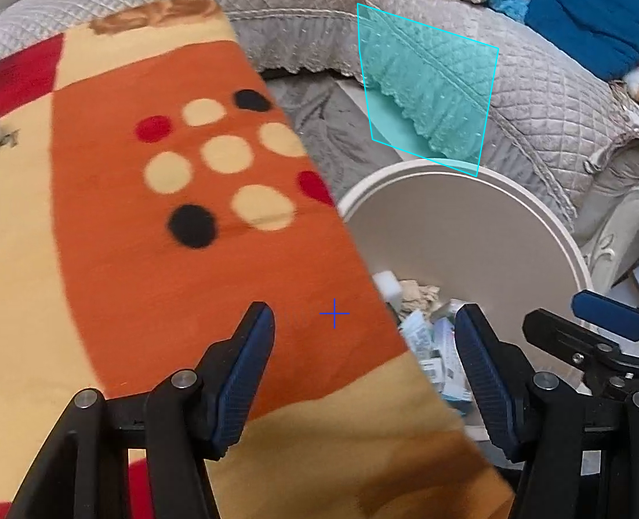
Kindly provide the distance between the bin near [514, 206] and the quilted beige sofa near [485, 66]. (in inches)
Close to 18.7 in.
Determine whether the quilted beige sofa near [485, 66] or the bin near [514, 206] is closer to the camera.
Going with the bin.
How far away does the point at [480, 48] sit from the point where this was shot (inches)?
24.6 in or so.
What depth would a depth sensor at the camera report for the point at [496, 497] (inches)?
Roughly 5.1 in.
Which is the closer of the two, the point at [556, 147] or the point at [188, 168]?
The point at [188, 168] is nearer.
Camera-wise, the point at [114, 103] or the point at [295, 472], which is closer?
The point at [295, 472], it seems.
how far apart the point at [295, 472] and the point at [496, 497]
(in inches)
About 3.8 in, straight-line.
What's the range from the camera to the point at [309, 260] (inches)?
Roughly 7.4 in.
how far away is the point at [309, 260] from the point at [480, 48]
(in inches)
It comes to 28.6 in.
